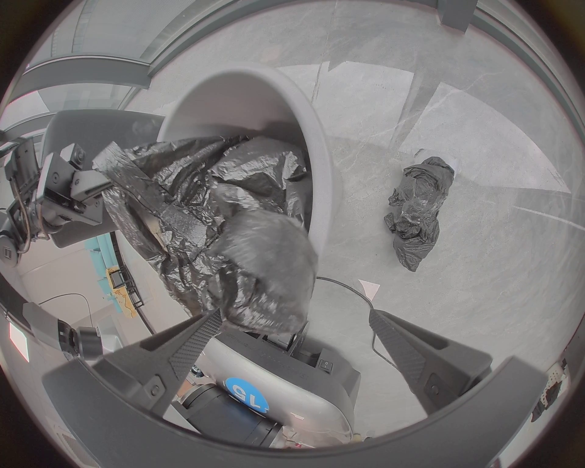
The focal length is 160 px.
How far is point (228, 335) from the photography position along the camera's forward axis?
27.7 cm

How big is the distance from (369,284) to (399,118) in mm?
341

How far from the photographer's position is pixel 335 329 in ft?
1.267

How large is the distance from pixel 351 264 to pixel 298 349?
0.811ft

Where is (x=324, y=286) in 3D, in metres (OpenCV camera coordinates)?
(0.080, 0.127, 0.369)

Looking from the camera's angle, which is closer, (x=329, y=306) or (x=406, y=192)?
(x=406, y=192)

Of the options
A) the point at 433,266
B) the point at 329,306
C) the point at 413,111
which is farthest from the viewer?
the point at 329,306

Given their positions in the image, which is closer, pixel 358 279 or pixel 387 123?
pixel 387 123

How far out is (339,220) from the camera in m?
0.316

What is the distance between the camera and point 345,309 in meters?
0.361

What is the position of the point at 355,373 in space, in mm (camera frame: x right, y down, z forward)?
(174, 376, 323)

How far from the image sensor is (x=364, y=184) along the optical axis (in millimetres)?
276

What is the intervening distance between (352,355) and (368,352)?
5.1cm

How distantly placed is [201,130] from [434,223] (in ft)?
1.115

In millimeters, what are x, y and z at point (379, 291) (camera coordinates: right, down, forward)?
(196, 125, 312)

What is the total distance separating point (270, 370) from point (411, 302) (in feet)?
1.059

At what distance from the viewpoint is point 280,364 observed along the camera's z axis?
234 millimetres

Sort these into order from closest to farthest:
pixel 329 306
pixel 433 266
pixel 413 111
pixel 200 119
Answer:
pixel 200 119 → pixel 413 111 → pixel 433 266 → pixel 329 306

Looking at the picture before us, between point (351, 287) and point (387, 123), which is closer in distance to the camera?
point (387, 123)

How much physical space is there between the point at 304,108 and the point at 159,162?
158 mm

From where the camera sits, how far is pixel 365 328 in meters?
0.351

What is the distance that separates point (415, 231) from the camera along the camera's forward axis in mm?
197

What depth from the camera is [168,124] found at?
13.0cm
